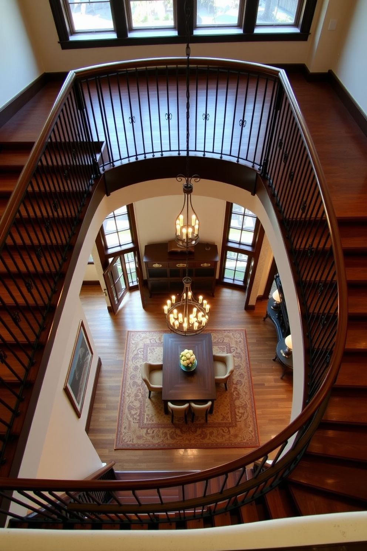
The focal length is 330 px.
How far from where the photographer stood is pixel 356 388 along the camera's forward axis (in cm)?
242

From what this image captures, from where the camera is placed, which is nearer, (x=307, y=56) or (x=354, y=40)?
(x=354, y=40)

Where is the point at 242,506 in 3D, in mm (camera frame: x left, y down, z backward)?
(-413, 1627, -2340)

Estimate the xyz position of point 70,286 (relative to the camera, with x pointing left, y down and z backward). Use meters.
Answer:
(1.00, 0.10, -2.95)

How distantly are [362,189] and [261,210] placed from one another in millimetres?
997

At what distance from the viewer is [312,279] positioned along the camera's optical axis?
2.72m

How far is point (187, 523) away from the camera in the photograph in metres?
2.27

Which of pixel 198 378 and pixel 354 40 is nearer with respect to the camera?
pixel 354 40

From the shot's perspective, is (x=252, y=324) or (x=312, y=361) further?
(x=252, y=324)

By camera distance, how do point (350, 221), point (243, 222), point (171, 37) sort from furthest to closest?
1. point (243, 222)
2. point (171, 37)
3. point (350, 221)

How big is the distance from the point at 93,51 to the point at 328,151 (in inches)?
151

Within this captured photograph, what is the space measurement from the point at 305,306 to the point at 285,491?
4.39ft

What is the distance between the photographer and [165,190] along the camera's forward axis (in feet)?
14.0

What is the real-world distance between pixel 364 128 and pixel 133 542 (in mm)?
4605

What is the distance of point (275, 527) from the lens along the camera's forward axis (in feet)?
3.86

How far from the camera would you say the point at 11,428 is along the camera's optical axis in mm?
2029

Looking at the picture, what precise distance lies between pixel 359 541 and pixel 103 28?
6.28m

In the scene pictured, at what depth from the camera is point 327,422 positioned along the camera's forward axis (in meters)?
2.39

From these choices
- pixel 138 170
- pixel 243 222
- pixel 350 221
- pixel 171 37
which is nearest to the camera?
pixel 350 221

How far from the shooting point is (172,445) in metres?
5.39

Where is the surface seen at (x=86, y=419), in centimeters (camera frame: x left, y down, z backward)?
(155, 228, -528)

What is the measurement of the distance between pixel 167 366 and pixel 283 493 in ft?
11.8

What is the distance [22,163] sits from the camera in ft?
11.9
